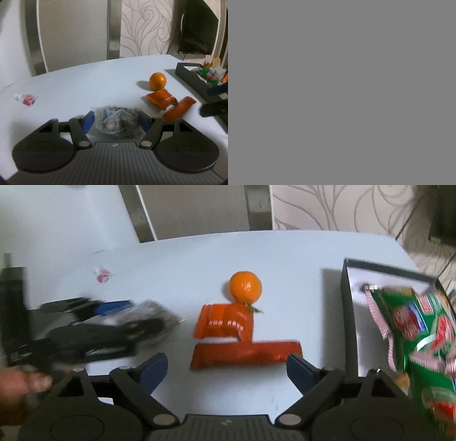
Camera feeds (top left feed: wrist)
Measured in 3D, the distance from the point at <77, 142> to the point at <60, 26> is 40.9 cm.
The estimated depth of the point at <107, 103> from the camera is 21.2 cm.
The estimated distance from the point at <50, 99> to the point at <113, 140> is 16.7 cm.
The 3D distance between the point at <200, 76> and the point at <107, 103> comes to 29.2 cm.
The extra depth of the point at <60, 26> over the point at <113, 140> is 16.4 cm.
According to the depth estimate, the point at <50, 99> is 21.0 cm from the camera.
